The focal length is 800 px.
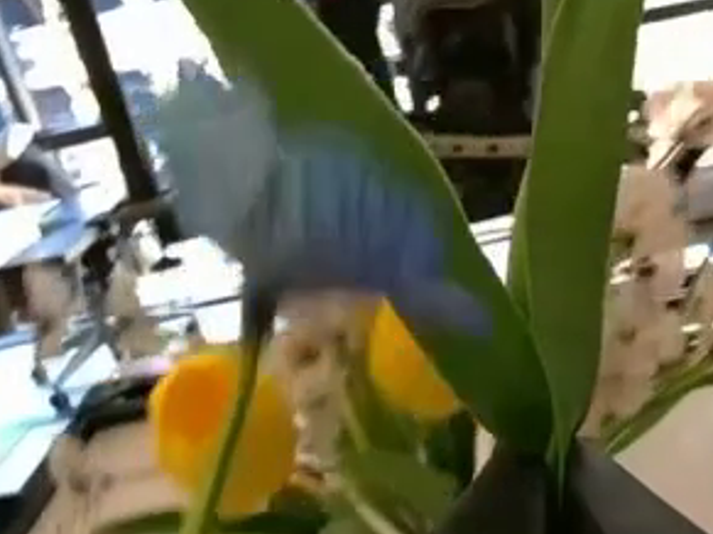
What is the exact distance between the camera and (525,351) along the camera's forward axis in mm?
101

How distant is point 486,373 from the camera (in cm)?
10.1

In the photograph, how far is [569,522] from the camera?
0.081 metres

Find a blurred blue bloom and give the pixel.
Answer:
(314,199)

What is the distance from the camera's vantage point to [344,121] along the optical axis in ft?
0.333

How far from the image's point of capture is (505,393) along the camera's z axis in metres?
0.101

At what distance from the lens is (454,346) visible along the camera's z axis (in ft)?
0.337

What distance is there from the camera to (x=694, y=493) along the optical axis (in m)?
0.537
